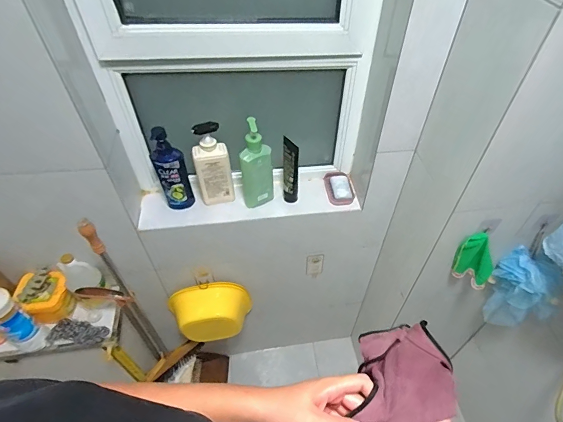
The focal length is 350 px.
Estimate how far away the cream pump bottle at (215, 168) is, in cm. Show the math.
Opposite edges: (204, 121), (218, 203)
Actual size ≈ 22.8 cm
Apparent size = √((218 - 204)² + (203 - 121)²) = 83 px
Depth = focal length · actual size / apparent size = 350 · 22.8 / 83 = 96.1 cm
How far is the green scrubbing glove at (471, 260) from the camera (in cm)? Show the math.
Opposite edges: (477, 232), (477, 289)
Actual size ≈ 15.1 cm
Apparent size = 289 - 232 = 57 px
Depth = focal length · actual size / apparent size = 350 · 15.1 / 57 = 92.7 cm
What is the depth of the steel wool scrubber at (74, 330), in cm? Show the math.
Opposite edges: (48, 333), (110, 333)
Actual size ≈ 17.6 cm
Apparent size = 110 - 48 = 62 px
Depth = focal length · actual size / apparent size = 350 · 17.6 / 62 = 99.4 cm
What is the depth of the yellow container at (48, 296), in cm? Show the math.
Opposite edges: (13, 298), (75, 298)
Actual size ≈ 17.5 cm
Apparent size = 75 - 13 = 62 px
Depth = focal length · actual size / apparent size = 350 · 17.5 / 62 = 98.8 cm
